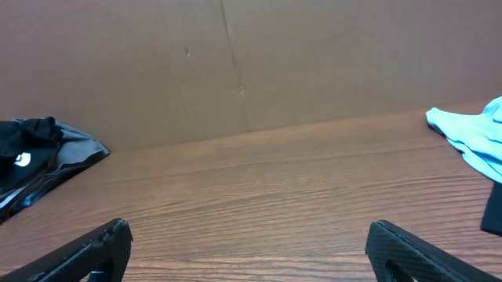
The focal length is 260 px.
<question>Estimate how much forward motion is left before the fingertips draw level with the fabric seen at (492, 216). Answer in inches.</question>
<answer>6.1 in</answer>
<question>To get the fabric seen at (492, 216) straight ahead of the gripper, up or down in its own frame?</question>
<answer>Down</answer>
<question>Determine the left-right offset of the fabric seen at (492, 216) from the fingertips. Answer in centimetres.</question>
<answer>Right: 27.4 cm</answer>
